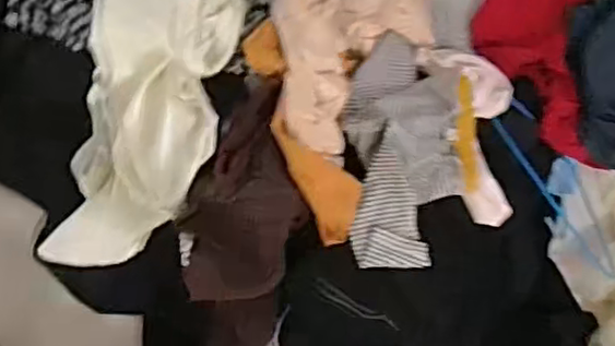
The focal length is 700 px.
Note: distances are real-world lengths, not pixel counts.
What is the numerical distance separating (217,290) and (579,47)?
763 millimetres

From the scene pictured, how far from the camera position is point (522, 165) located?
1.160 meters

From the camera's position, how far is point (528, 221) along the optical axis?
1170mm

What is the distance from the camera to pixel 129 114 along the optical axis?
1.058 metres

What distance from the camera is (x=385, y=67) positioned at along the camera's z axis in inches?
47.00

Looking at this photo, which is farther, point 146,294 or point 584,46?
point 584,46

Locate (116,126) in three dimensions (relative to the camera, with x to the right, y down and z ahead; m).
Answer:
(-0.290, -0.073, 1.102)

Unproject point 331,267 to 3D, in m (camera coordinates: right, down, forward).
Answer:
(0.041, 0.154, 1.149)

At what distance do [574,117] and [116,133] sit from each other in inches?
30.24

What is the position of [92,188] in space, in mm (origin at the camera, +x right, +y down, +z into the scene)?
(-325, 22, 1103)

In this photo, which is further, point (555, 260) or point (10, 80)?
point (555, 260)

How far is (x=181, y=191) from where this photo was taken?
108.1cm

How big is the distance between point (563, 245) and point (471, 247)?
192 mm

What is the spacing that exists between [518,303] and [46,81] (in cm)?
84.4

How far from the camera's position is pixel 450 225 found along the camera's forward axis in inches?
45.67

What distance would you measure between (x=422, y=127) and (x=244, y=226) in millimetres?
316

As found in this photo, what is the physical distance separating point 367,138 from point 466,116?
166 mm

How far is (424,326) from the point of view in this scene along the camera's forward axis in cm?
117.6

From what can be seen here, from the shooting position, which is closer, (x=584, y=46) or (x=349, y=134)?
(x=349, y=134)

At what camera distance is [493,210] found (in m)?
1.093

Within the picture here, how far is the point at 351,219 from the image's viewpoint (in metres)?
1.081
